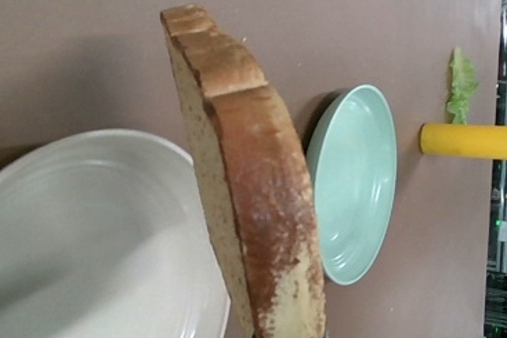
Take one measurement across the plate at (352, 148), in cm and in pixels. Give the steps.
Physical size ≈ 19.9 cm
Opposite edges: (351, 90), (351, 283)
Apparent size = 283 - 90 = 193 px
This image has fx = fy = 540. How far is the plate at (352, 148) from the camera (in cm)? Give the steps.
Distance = focal length · physical size / apparent size = 540 · 19.9 / 193 = 55.7 cm
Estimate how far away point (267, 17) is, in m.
0.42
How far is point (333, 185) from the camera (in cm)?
53.8
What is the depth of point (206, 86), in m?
0.13
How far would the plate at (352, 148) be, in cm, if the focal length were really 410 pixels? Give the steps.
Distance = focal length · physical size / apparent size = 410 · 19.9 / 193 = 42.3 cm
